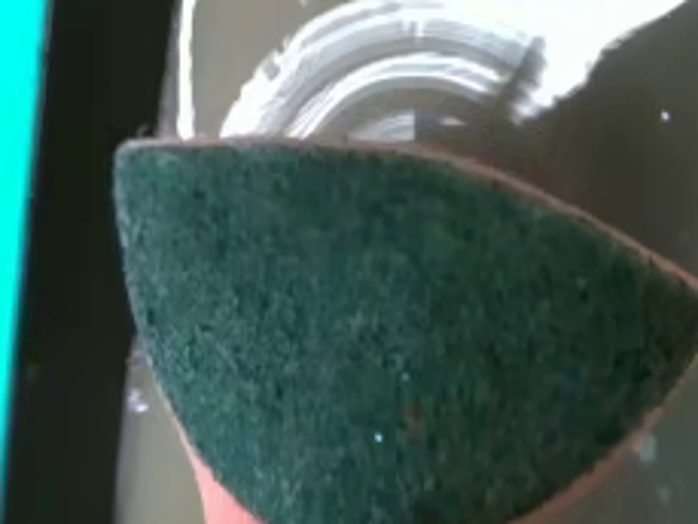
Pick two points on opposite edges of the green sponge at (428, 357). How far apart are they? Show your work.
True size ≈ 4.2 cm
Opposite edges: (267, 140), (540, 507)
Size in pixels = sqrt((540 - 267)^2 + (507 - 140)^2) = 457 px
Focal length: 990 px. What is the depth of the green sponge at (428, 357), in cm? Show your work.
Distance = focal length * true size / size in pixels = 990 * 4.2 / 457 = 9.1 cm
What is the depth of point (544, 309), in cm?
8.9
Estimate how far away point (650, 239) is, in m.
0.182
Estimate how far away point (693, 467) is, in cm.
18.5
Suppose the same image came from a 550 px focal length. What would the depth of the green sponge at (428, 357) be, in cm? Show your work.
Distance = focal length * true size / size in pixels = 550 * 4.2 / 457 = 5.1 cm
